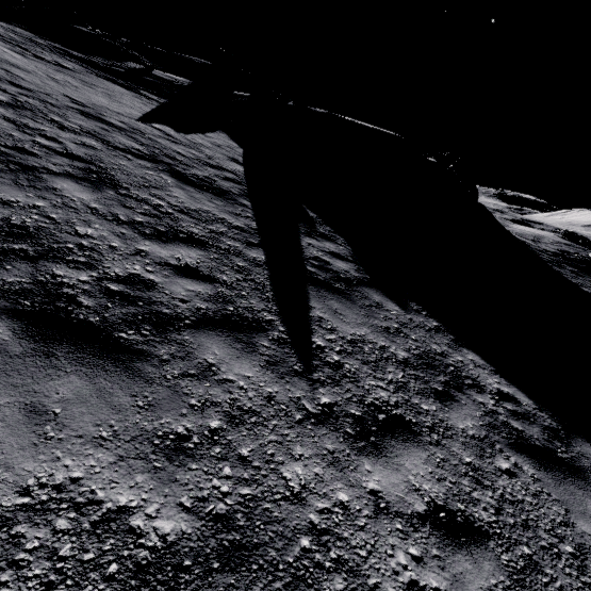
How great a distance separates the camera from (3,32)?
56.5 ft

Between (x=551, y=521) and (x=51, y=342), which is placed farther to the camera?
(x=551, y=521)

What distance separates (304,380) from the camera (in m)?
3.89

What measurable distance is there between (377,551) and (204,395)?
73.8 inches

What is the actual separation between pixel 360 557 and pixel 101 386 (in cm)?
242

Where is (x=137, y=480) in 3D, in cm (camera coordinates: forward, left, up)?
(230, 109, -128)

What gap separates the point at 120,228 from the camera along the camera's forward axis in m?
5.07

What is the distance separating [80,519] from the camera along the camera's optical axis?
6.56ft

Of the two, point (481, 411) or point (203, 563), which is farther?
point (481, 411)

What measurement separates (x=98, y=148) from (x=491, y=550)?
31.3ft

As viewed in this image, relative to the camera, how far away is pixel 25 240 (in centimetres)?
395

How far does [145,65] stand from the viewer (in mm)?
24537

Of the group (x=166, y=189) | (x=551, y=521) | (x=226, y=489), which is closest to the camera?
(x=226, y=489)

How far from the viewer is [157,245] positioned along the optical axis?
5.09 m

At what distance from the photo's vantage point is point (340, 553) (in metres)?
2.46

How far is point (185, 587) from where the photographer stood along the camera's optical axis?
194 cm

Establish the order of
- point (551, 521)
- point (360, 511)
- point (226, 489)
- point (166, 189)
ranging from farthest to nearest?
1. point (166, 189)
2. point (551, 521)
3. point (360, 511)
4. point (226, 489)

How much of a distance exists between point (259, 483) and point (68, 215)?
176 inches

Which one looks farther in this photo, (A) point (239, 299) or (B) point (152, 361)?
(A) point (239, 299)

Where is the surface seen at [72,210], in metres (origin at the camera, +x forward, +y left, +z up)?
(4.94, 3.27, 1.24)

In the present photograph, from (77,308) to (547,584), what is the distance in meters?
5.01

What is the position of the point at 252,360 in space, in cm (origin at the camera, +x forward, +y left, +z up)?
(382, 48, -74)

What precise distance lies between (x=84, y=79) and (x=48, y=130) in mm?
9438
